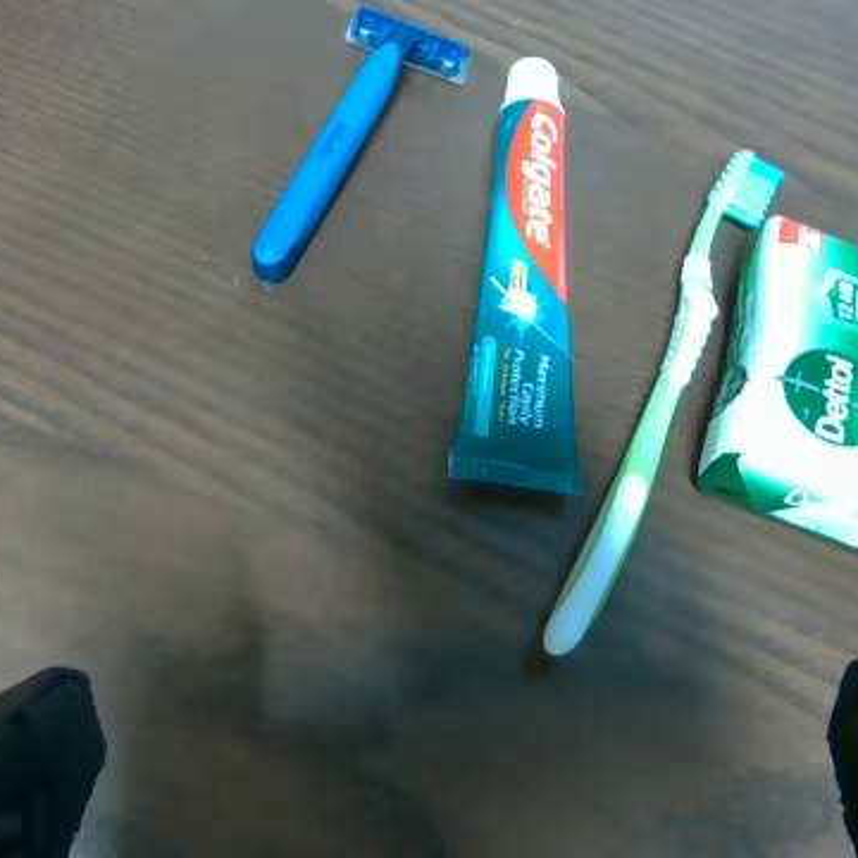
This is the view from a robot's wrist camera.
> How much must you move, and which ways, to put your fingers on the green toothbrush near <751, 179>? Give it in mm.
101 right, then 35 up, then 194 forward
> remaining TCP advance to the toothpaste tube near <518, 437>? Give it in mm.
103
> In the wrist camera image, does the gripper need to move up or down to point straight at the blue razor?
up
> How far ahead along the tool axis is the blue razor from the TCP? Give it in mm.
216
